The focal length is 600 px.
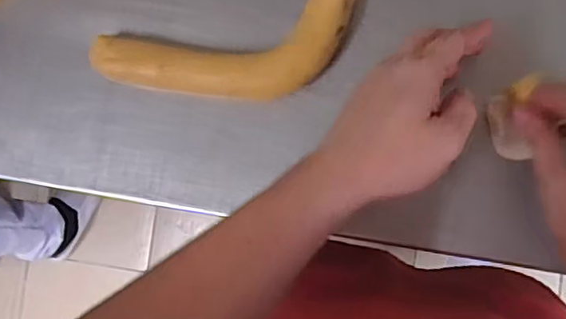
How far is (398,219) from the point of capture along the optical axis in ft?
1.63

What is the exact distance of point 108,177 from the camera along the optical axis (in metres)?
0.54

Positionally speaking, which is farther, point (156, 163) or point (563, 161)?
point (156, 163)

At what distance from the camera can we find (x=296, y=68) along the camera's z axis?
480 mm

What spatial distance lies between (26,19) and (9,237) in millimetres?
750

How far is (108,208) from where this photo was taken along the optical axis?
148.9 centimetres

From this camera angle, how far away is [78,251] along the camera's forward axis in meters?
1.48

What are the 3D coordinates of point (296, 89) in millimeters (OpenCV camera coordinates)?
(11, -57, 486)

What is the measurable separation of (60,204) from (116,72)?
0.99m

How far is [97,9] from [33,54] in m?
0.07

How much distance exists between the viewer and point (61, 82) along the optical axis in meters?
0.55

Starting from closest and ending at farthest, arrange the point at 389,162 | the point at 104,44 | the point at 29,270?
1. the point at 389,162
2. the point at 104,44
3. the point at 29,270

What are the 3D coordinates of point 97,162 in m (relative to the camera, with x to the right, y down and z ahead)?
(-0.163, 0.003, 0.539)

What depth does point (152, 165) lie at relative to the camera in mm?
532

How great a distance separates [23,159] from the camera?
0.56 metres

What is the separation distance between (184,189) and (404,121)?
234 millimetres

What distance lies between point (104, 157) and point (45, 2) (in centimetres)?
14.8

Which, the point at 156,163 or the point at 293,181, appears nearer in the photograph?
the point at 293,181

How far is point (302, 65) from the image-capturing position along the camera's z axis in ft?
1.57

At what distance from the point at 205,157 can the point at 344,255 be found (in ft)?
0.75

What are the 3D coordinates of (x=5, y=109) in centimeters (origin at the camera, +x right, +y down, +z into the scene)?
(-25.4, -4.5, 56.1)

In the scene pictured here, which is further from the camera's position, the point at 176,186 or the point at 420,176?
the point at 176,186

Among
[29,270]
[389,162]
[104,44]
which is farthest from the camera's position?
[29,270]
